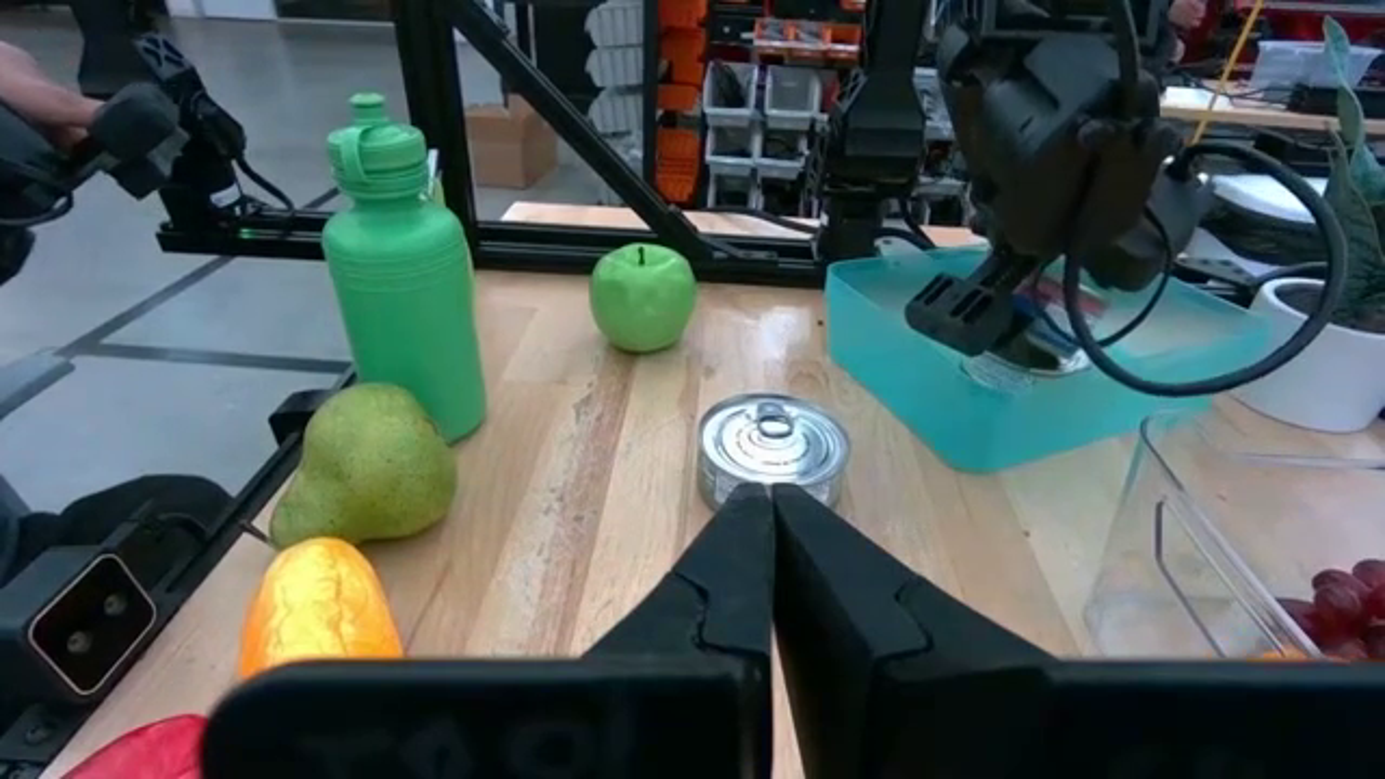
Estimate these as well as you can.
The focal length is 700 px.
What's the distance to the green apple from the camera position? No need to be exact.
Answer:
497 mm
I'm wondering whether the green apple is less wide than 100 mm. Return a boolean.
Answer:
true
what depth is the tin can near <771, 442> at
No need to be exact.
Answer:
393 mm
How far is the green bottle from where the picture was taken? No need to be exact.
Answer:
361 mm
How far would I have to move to get from the tin can near <771, 442> to the green apple near <641, 278> in a straight line? No need to be exact.
Answer:
170 mm
